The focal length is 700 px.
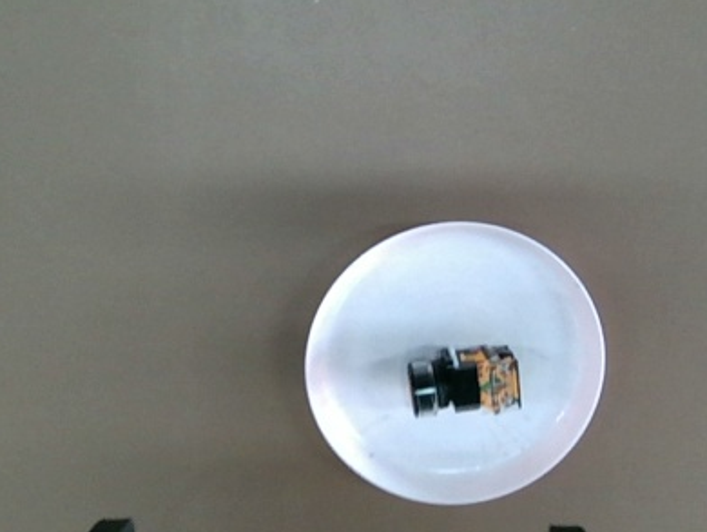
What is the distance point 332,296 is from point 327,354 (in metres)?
0.043

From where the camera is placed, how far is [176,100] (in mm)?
416

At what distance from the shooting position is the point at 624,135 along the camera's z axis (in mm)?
412

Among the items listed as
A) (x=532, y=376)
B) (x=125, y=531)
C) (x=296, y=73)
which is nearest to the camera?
(x=125, y=531)

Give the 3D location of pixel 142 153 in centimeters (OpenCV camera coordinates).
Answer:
(-12.4, -6.6, 42.4)

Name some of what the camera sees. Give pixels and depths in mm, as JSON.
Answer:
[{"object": "switch", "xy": [466, 382], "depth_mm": 419}]

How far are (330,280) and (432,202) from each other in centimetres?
7.9

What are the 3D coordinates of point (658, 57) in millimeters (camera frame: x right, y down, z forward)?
(178, -122, 401)

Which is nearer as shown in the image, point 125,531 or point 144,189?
point 125,531

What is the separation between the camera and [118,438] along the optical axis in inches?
18.34

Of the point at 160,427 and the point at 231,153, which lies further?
the point at 160,427

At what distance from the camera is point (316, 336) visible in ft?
1.411

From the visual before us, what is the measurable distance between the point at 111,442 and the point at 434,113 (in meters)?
0.296

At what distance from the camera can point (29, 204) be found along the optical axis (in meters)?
0.433

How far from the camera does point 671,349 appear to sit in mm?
441

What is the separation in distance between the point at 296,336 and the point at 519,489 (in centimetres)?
18.4

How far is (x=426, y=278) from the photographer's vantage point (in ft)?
1.419

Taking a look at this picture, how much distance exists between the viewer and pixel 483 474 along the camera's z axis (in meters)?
0.456
